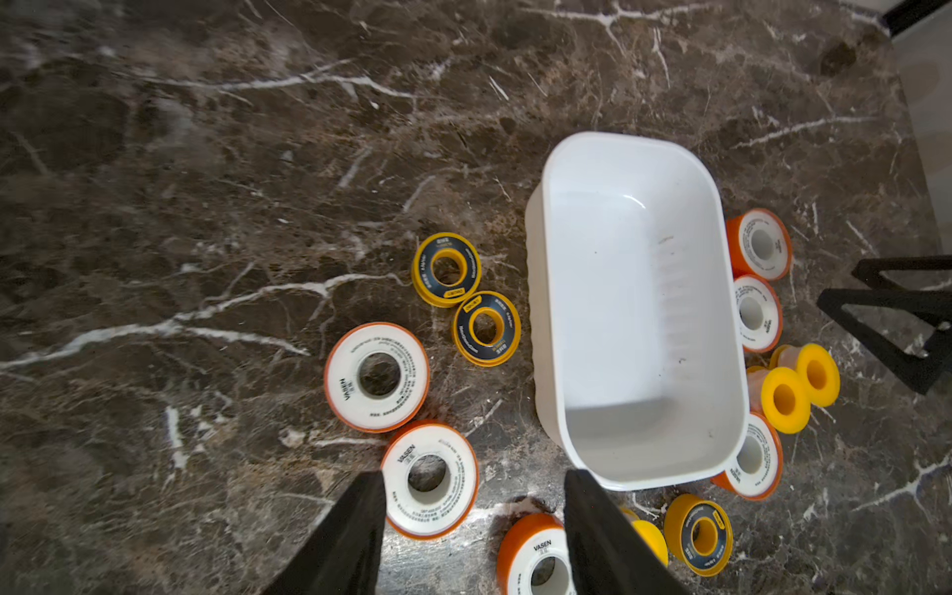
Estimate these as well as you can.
### How far should the fingers shift up or down, in the wrist frame, to be in line with the yellow dark-centred spool located at x=699, y=534?
Offset is 9.0 inches down.

### Do I correct left or right to get aligned with the white-and-orange spool located at x=758, y=238?
Right.

### How far does the TCP still need to travel forward to reach the level of the yellow dark-centred spool located at x=699, y=534?
It's 4.6 inches.

### Lateral offset, tool tip to the white spool located at x=424, y=515?
1.3 inches to the left, roughly.

### How much approach distance remains between the fingertips and the white-and-orange spool located at x=758, y=238?
10.8 inches more.

### Looking at the gripper, is the yellow dark-centred spool located at x=699, y=534 off to its left or its right?
Right!

### Along the hand's up/down axis, how far is the white spool located at x=424, y=515 from the gripper's pointing line?
You need 5.6 inches down.

